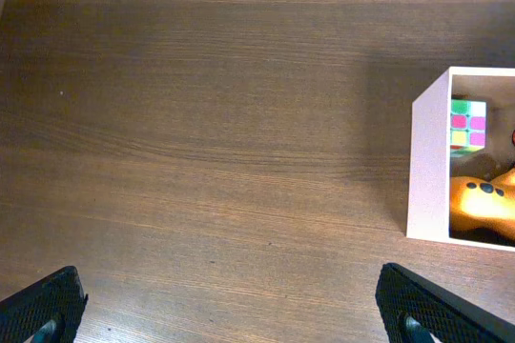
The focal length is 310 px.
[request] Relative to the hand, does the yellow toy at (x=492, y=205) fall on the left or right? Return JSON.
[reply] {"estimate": "right"}
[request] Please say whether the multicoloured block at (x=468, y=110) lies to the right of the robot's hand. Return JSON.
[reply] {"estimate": true}
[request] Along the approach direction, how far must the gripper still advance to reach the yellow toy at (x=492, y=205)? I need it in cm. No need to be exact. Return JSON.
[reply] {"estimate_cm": 21}
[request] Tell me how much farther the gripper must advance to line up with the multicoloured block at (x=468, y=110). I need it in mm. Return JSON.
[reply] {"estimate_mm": 285}
